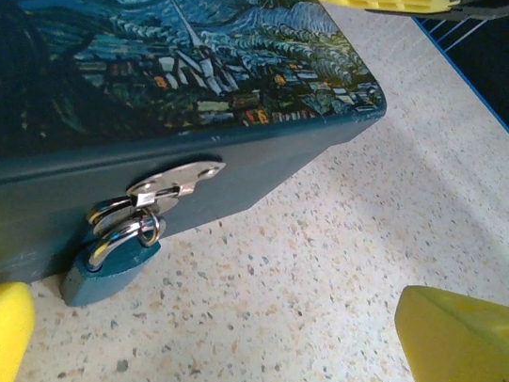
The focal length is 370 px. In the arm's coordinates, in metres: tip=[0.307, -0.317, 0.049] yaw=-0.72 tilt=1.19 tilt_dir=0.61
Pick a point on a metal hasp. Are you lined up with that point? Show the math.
Metal hasp: pixel (178, 181)
Spot straight below the gripper: (155, 334)
Error right in the picture ≈ -0.023 m (as if seen from straight overhead; perspective puts the point's pixel right of the landing spot)
Error up in the picture ≈ 0.016 m
Picture right, in the arm's axes = (cos(yaw), sin(yaw)) = (cos(-0.72), sin(-0.72)) = (0.752, -0.659)
Picture up, in the arm's axes = (-sin(yaw), cos(yaw)) = (0.659, 0.752)
Move = error right × picture right + error up × picture up = -0.023 × (0.752, -0.659) + 0.016 × (0.659, 0.752) = (-0.007, 0.027) m
Target = tip + move = (0.307, -0.317) + (-0.007, 0.027) = (0.300, -0.290) m
Distance to move = √((-0.007)² + 0.027²) = 0.028 m
Lined up (within 0.02 m)? 0.028 ≥ 0.02, so no
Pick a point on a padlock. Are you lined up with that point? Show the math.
Padlock: pixel (107, 264)
Spot straight below the gripper: (155, 334)
Error right in the picture ≈ -0.026 m
Error up in the picture ≈ 0.009 m
Picture right, in the arm's axes = (cos(yaw), sin(yaw)) = (cos(-0.72), sin(-0.72)) = (0.752, -0.659)
Picture up, in the arm's axes = (-sin(yaw), cos(yaw)) = (0.659, 0.752)
Move = error right × picture right + error up × picture up = -0.026 × (0.752, -0.659) + 0.009 × (0.659, 0.752) = (-0.014, 0.024) m
Target = tip + move = (0.307, -0.317) + (-0.014, 0.024) = (0.293, -0.293) m
Distance to move = √((-0.014)² + 0.024²) = 0.028 m
Lined up (within 0.02 m)? 0.028 ≥ 0.02, so no
